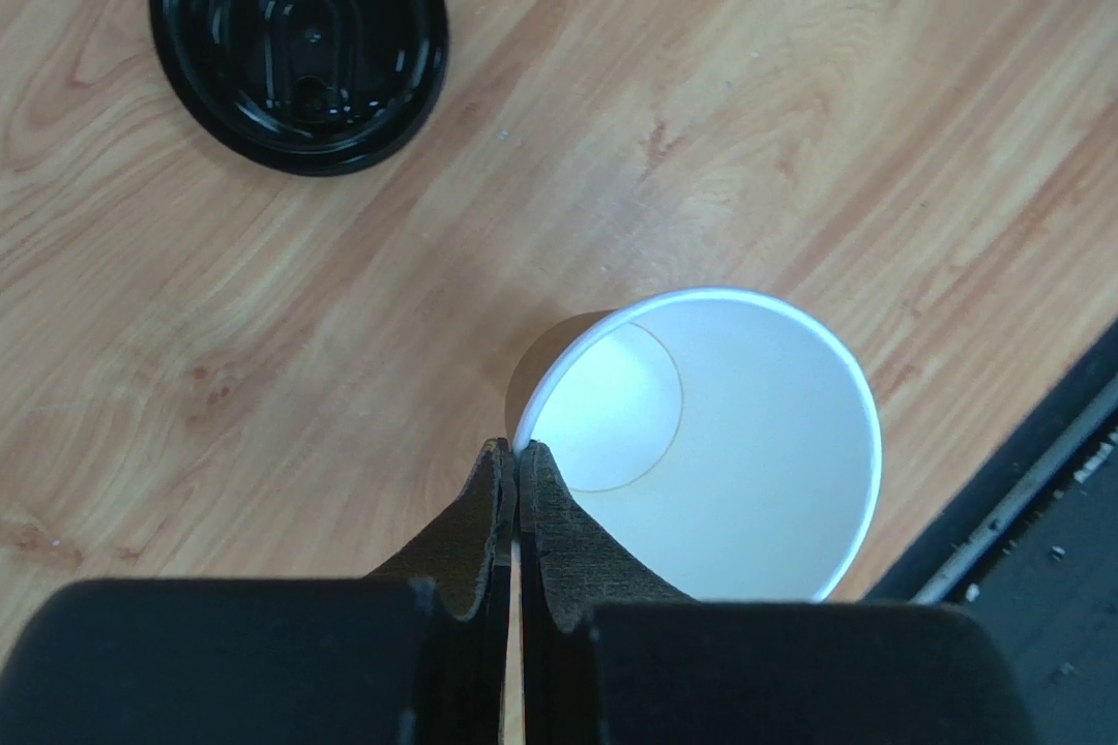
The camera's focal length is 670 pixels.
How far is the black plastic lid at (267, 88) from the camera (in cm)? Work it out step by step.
Actual size ≈ 8.7 cm
Edge pixels: (173, 88), (441, 88)
Size in pixels = 441 - 173 = 268 px
Depth = focal length * actual size / size in pixels = 670 * 8.7 / 268 = 21.7 cm
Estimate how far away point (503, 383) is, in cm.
26.8
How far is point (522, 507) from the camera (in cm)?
10.6
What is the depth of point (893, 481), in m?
0.294
